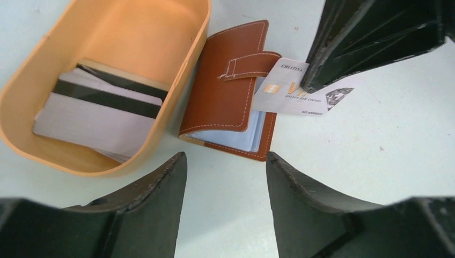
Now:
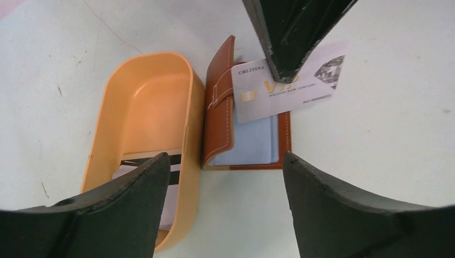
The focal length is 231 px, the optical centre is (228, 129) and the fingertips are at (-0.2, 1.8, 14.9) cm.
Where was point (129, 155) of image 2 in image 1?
[89, 61]
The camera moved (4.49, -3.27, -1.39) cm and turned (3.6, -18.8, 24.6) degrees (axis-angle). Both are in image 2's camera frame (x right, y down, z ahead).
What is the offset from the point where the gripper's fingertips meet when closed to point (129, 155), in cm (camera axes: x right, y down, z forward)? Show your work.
In image 1: (89, 61)
Lens distortion: small
Corrected for the turn = (89, 61) rotated by (-3.6, 18.8, -24.6) degrees = (167, 124)
Disparity in x = 167 - 129 = 38 px
Pixels from centre = 167 - 228 = -61 px
Depth = (focal length * move right - pixels from centre * move ahead) / disparity = (231 * 4.49 - (-61) * (-1.39)) / 38 = (1037.19 - 84.79) / 38 = 952.4 / 38 = 25.1 cm
Right of the camera = (x - centre x) * depth / focal length = (129 - 228) * 25.1 / 231 = -10.8 cm
Down from the camera = (y - centre y) * depth / focal length = (155 - 129) * 25.1 / 231 = 2.8 cm
From the fingertips = (right, down, depth) - fingertips = (-10.8, 2.8, 25.1) - (-0.2, 1.8, 14.9) = (-10.6, 1.0, 10.2) cm
If I closed now, would that point be between the fingertips? no
